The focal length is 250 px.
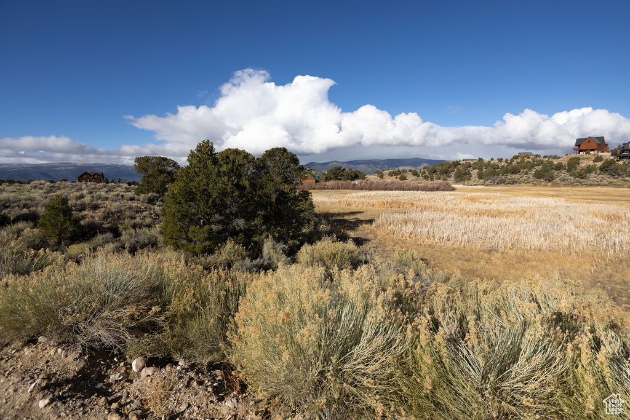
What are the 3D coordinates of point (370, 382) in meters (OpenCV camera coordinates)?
(0.46, 1.43, 2.10)

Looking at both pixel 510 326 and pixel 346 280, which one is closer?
pixel 510 326

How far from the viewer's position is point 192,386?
259cm

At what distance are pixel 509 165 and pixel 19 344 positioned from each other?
78.3 meters

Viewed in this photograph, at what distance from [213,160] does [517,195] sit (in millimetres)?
35754

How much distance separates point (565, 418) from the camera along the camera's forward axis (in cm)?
190

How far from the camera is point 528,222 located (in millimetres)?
12945

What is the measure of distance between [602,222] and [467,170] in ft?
199

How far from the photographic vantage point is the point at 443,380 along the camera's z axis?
2133mm

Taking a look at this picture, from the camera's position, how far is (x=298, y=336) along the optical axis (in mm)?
2244

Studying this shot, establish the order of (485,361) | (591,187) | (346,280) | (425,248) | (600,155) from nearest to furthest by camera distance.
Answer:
(485,361)
(346,280)
(425,248)
(591,187)
(600,155)

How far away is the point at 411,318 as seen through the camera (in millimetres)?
3057

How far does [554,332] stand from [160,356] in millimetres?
4133

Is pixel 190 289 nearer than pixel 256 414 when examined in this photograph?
No

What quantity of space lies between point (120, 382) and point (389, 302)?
10.1ft

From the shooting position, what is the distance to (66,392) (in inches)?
97.4

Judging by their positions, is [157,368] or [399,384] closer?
[399,384]

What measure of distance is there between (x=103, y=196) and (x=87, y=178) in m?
29.9

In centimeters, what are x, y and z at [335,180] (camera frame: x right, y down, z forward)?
(437, -626, 5384)

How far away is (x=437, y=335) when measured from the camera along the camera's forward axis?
228cm

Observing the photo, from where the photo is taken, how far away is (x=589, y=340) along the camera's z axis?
7.68 feet

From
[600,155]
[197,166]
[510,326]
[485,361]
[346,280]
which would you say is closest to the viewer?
[485,361]

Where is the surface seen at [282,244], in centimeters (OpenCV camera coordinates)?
(-101, 108, 798)
